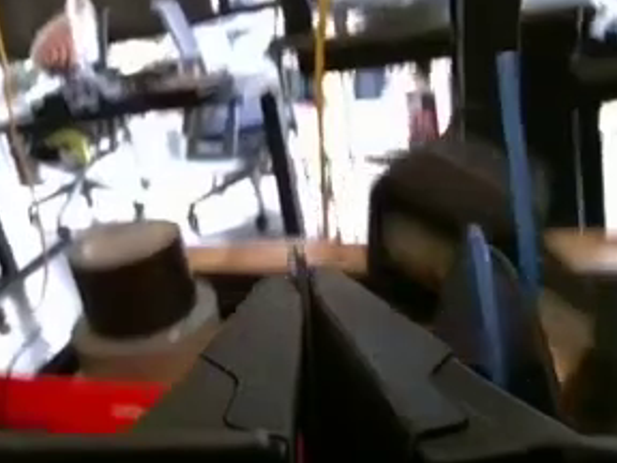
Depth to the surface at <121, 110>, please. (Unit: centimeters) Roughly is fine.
Close to 212 centimeters.

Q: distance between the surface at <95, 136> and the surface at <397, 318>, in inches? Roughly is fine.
It comes to 139 inches.

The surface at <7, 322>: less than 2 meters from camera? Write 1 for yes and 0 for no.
0

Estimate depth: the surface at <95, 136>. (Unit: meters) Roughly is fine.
Close to 3.41 meters.

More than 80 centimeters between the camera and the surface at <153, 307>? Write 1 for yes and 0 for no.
0

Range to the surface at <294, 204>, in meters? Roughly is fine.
The depth is 2.60 meters.

